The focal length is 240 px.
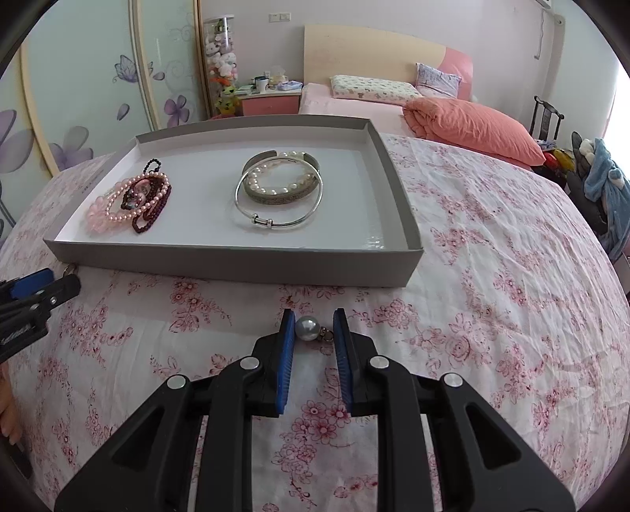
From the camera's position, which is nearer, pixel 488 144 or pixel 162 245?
pixel 162 245

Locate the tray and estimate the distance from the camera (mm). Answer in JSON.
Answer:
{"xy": [236, 264], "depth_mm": 127}

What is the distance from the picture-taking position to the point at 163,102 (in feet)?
3.759

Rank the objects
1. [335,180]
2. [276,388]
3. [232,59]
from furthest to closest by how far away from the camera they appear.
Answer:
[232,59], [335,180], [276,388]

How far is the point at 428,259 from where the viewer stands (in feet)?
0.525

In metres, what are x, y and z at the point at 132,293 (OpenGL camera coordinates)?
(-0.130, -0.027, -0.136)

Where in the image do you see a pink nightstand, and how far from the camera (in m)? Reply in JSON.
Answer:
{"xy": [268, 102], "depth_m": 1.548}

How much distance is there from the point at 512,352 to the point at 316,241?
0.520 feet

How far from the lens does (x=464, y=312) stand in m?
0.133

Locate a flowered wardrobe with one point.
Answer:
(79, 99)

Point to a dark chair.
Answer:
(545, 118)

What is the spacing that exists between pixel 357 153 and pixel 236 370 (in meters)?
0.246

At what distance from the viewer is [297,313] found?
0.440ft

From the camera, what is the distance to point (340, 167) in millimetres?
230

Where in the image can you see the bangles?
[276,221]

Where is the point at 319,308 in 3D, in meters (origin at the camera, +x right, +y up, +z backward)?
(0.003, -0.030, -0.136)

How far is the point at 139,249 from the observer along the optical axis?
0.120 meters

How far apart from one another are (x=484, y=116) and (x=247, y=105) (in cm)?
160.1

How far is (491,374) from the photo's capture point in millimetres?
104

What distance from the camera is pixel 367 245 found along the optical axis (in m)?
0.165

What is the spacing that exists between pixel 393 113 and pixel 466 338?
1.488 m

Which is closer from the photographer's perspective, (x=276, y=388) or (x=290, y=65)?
(x=276, y=388)

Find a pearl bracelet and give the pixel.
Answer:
(272,177)
